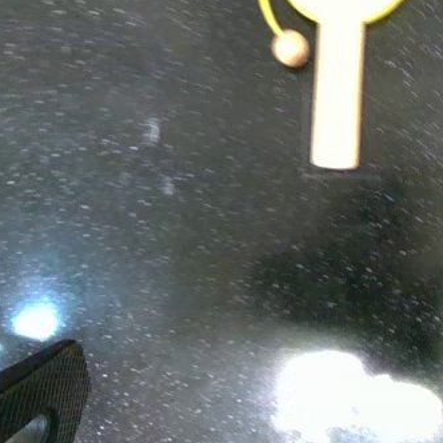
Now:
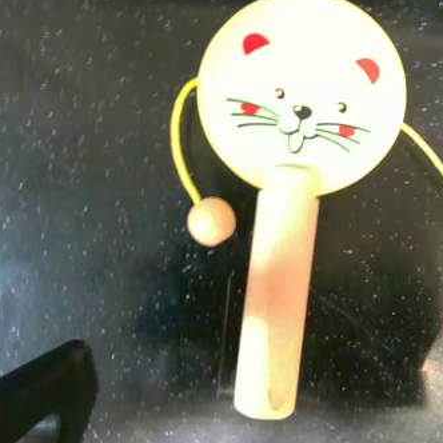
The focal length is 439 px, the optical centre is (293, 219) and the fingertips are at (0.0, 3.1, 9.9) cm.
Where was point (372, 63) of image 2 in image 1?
out of view
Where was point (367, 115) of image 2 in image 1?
out of view
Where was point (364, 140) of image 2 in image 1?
out of view
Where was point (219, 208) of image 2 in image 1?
[296, 38]
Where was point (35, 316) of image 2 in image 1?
[180, 135]
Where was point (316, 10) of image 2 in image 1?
out of view
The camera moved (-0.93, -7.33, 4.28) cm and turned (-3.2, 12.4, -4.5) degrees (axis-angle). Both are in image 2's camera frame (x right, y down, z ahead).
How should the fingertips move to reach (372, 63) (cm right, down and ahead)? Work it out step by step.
Match in image 1: out of view, so can't triangulate
Estimated depth: about 9.8 cm
Right of the camera = (x - centre x) * depth / focal length = (372 - 293) * 9.8 / 439 = 1.8 cm
Down from the camera = (y - centre y) * depth / focal length = (63 - 219) * 9.8 / 439 = -3.5 cm
Offset = (right, down, depth) - fingertips = (1.8, -3.5, 9.8) - (0.0, 3.1, 9.9) = (1.8, -6.6, -0.1) cm
Would closing now pinch that exact spot? no
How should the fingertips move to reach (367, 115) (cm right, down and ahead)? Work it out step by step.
Match in image 1: out of view, so can't triangulate
Estimated depth: about 9.8 cm
Right of the camera = (x - centre x) * depth / focal length = (367 - 293) * 9.8 / 439 = 1.7 cm
Down from the camera = (y - centre y) * depth / focal length = (115 - 219) * 9.8 / 439 = -2.3 cm
Offset = (right, down, depth) - fingertips = (1.7, -2.3, 9.8) - (0.0, 3.1, 9.9) = (1.7, -5.4, -0.1) cm
Would closing now pinch that exact spot? no
